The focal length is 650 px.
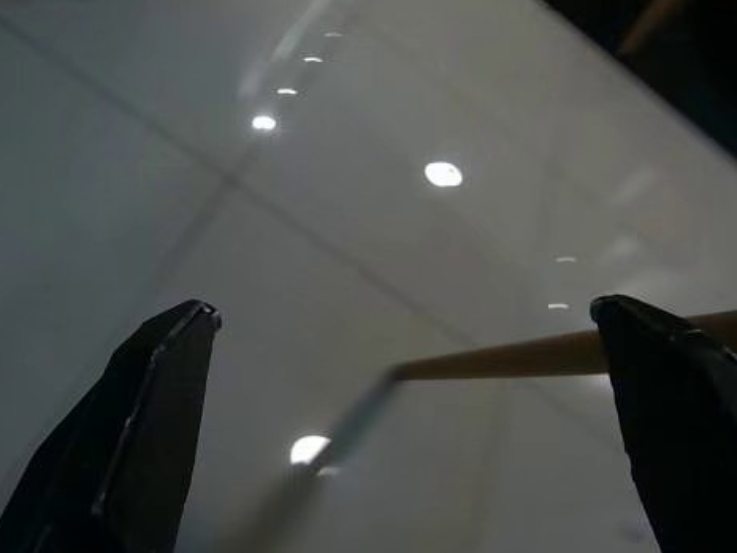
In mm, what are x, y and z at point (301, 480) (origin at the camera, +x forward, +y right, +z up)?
(862, -87, -267)

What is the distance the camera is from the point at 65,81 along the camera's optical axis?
924mm

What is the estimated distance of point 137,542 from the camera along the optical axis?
74mm

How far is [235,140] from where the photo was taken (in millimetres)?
1037

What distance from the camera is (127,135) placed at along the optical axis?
93.7cm

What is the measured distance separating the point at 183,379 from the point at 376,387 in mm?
884

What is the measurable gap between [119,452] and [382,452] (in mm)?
882

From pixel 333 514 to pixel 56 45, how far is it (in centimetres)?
78.1

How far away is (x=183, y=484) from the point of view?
93 mm

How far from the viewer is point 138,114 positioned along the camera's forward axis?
3.154 feet

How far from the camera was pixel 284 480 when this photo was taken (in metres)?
0.852

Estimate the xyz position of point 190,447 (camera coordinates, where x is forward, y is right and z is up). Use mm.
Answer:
(96, -26, -25)

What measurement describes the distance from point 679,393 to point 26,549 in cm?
7.8

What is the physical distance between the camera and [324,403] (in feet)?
2.994

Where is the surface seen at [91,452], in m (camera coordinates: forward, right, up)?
(0.072, -0.031, -0.019)

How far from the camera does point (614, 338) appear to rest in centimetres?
10.4
